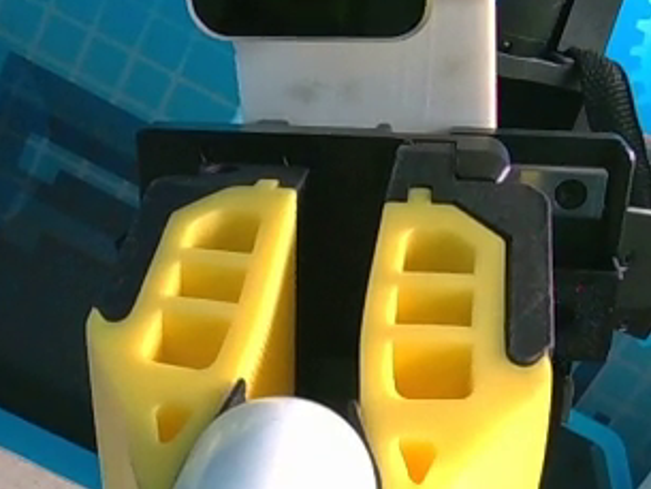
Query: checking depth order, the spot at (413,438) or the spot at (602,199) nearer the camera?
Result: The spot at (413,438) is nearer the lens.
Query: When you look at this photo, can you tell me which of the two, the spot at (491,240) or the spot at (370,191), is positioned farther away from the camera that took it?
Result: Looks like the spot at (370,191).
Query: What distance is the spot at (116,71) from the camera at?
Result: Somewhere near 0.669 meters.
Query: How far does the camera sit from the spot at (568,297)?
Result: That's 0.165 meters.
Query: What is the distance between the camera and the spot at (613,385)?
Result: About 0.753 meters.
